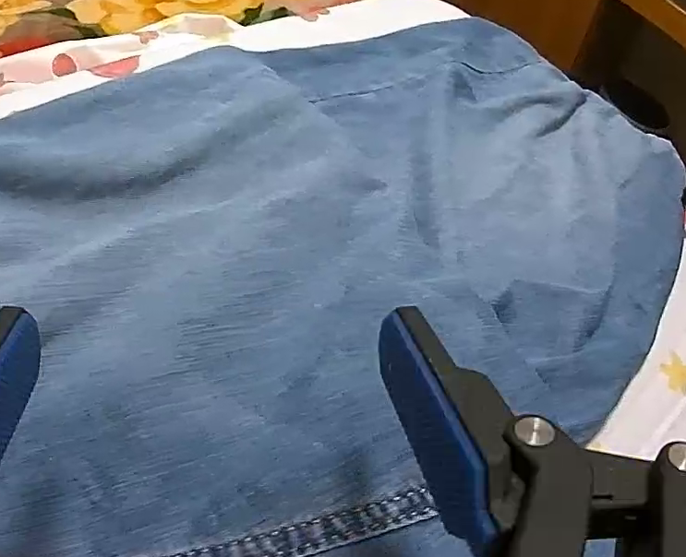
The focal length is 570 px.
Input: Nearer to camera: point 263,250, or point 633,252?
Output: point 263,250
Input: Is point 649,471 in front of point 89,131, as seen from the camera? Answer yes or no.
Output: Yes.
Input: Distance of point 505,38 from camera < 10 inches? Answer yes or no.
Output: No.
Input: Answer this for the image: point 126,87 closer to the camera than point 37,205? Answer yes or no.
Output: No.
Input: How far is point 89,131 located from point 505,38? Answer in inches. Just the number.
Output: 12.2
